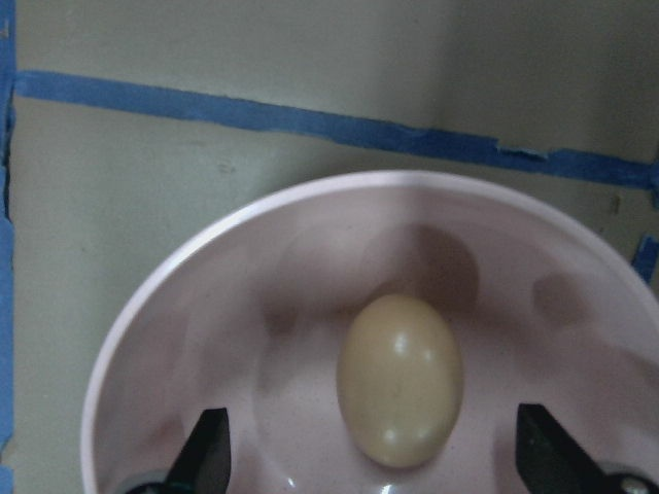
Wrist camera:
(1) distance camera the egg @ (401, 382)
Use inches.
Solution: 5.7 inches or so.
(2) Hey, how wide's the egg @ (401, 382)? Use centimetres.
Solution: I'd estimate 4.0 centimetres.
